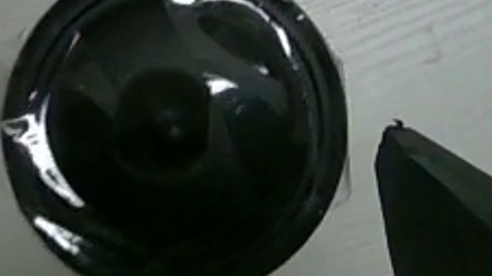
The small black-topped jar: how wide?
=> 6.1 centimeters
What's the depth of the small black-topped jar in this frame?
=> 14.9 centimeters
